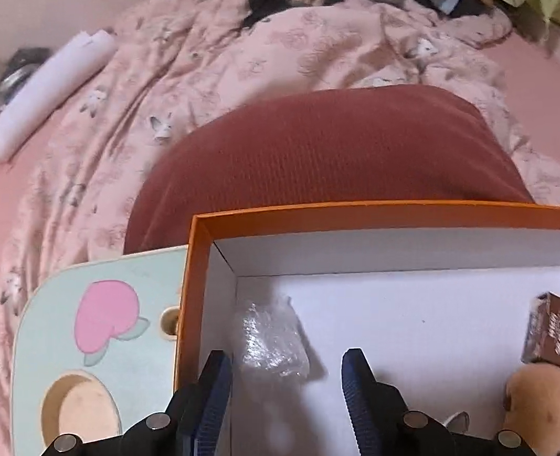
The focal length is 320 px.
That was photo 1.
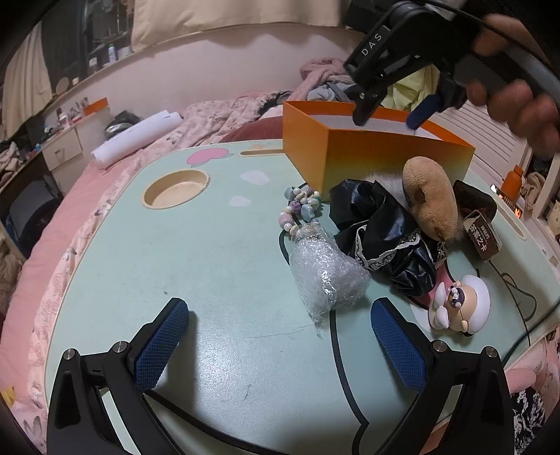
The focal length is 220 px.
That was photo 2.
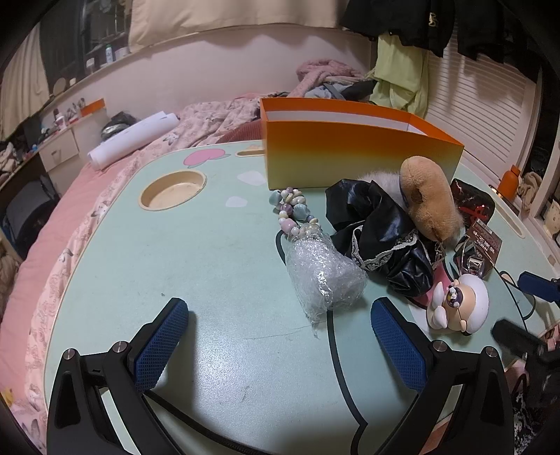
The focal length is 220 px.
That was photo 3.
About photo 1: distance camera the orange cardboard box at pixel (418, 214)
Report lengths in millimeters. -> 126 millimeters
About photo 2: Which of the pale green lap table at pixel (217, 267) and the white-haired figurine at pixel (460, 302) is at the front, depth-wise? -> the white-haired figurine
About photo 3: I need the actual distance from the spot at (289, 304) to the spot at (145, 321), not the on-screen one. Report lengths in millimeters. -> 87 millimeters
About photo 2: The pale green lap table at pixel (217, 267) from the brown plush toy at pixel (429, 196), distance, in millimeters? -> 139 millimeters
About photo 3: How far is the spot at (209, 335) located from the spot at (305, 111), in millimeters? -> 276 millimeters
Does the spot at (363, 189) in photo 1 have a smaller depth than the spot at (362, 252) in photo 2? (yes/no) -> no
